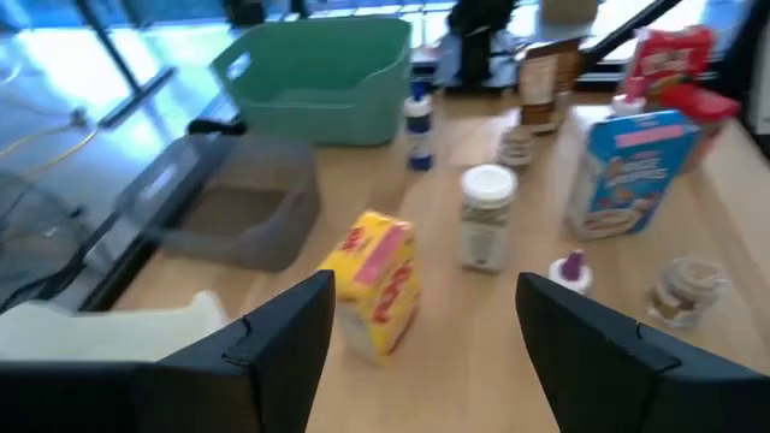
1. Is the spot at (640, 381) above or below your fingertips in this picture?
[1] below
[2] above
1
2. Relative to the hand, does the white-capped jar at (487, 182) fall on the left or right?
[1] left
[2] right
2
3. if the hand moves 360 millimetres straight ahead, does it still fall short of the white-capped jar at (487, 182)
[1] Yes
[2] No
2
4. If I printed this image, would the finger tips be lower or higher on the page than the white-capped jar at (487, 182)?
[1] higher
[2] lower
2
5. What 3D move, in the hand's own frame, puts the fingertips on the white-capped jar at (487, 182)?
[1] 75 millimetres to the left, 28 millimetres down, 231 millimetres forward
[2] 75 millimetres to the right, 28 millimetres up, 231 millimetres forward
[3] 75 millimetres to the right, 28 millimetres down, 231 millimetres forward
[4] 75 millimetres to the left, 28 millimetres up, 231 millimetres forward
3
